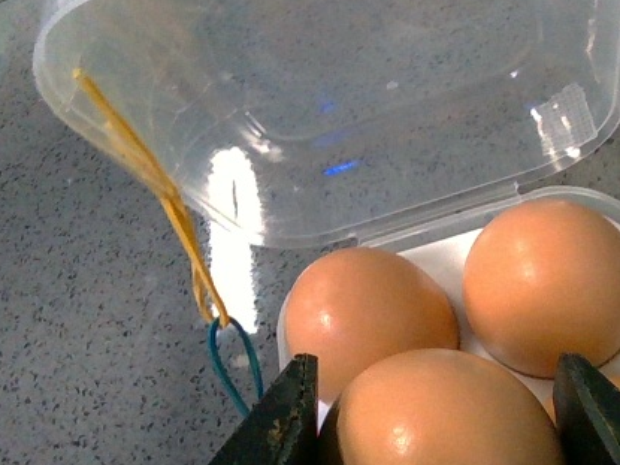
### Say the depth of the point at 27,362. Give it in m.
0.258 meters

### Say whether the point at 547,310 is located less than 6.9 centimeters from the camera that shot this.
No

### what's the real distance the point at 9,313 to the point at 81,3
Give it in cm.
22.4 centimeters

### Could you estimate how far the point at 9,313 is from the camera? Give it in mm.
278 millimeters

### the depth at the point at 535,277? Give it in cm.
12.7 centimeters

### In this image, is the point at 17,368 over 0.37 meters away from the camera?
No

